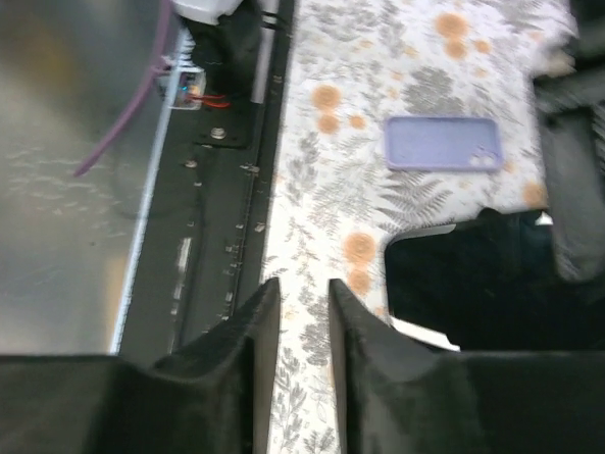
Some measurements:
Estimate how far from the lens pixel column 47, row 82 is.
The camera sees pixel column 47, row 82 at a depth of 56.6 cm.
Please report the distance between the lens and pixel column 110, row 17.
Pixel column 110, row 17 appears at a camera distance of 59.8 cm.
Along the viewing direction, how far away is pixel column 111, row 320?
From the viewpoint of this photo, pixel column 111, row 320 is 46.3 cm away.
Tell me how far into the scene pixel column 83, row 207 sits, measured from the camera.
From the viewpoint of this photo, pixel column 83, row 207 is 50.6 cm away.
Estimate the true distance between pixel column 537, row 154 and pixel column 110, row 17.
The distance from pixel column 537, row 154 to pixel column 110, row 17 is 63.6 cm.
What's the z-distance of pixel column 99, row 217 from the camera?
The range from the camera to pixel column 99, row 217 is 50.1 cm.
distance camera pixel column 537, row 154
From where the picture was taken, pixel column 537, row 154 is about 52.1 cm away.
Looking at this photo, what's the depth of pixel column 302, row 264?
The depth of pixel column 302, row 264 is 48.2 cm.
